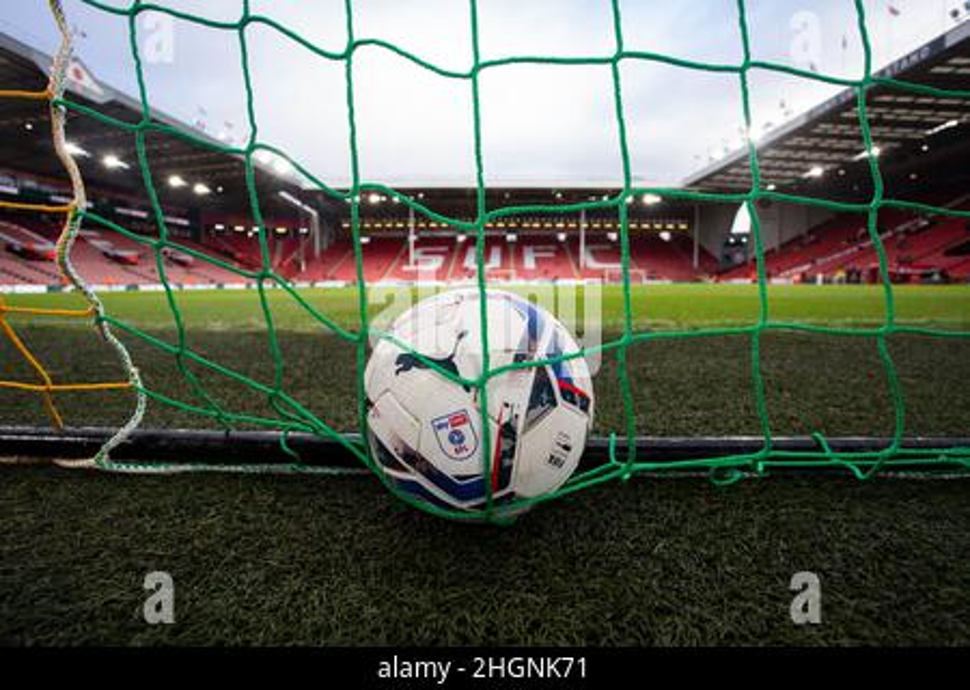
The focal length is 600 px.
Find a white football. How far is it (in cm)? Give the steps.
Pixel: (451, 410)
Edges: (367, 399), (591, 404)
Size in pixels = sqrt((591 - 367)**2 + (404 - 399)**2) = 224 px
Actual size ~ 22.0 cm
Distance = focal length * actual size / size in pixels = 600 * 22.0 / 224 = 58.9 cm
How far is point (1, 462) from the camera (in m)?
0.787
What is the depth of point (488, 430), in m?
0.562
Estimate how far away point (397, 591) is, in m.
0.517
